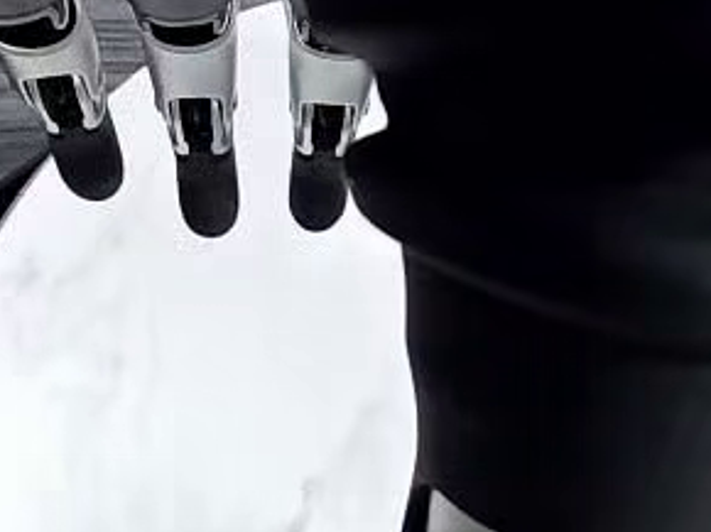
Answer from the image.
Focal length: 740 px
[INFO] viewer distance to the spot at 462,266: 0.064 m
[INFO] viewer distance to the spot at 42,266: 0.309 m
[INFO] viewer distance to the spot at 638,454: 0.059 m
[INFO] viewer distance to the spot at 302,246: 0.408 m
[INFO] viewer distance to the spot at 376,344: 0.435 m
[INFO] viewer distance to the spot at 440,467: 0.074 m
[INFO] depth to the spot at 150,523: 0.323 m
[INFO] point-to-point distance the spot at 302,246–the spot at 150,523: 0.164 m
